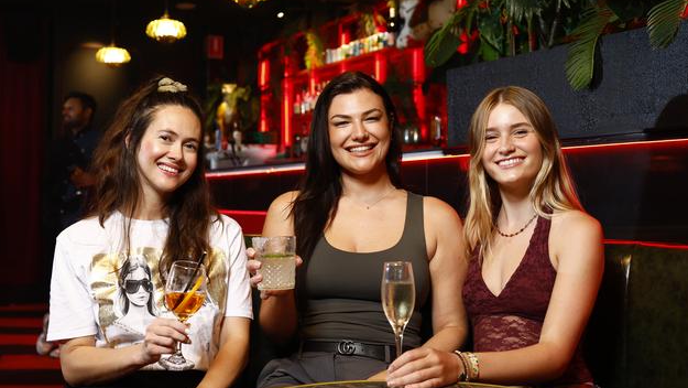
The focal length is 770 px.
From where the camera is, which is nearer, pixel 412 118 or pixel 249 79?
pixel 412 118

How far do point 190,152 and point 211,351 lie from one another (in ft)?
1.79

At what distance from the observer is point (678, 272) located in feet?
6.56

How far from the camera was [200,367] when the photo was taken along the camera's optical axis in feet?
6.69

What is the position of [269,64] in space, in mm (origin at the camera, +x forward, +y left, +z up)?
(10762, 1051, 1816)

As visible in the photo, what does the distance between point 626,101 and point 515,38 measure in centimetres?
92

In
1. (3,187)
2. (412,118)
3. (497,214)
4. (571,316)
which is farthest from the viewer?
(3,187)

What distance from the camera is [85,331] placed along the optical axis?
1981 mm

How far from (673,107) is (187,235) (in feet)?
6.61

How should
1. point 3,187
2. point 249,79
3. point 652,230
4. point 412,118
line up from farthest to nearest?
point 249,79 → point 3,187 → point 412,118 → point 652,230

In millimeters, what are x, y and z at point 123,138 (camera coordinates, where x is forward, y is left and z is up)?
(2173, 625, 158)

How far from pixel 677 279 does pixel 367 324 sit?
83cm

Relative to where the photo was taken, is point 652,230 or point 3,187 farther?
point 3,187

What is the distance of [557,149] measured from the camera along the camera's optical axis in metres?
2.14

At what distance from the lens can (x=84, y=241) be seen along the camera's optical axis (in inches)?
80.7

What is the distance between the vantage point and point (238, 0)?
20.9 ft

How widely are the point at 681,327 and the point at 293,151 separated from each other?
212 inches

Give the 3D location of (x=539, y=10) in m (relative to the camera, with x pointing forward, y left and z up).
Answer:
(3.45, -0.88, 0.82)

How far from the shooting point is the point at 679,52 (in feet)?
9.79

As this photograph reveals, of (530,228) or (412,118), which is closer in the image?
(530,228)

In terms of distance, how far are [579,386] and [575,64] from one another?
1.77 meters

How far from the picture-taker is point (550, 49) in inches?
138

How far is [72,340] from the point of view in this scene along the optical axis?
6.52 ft
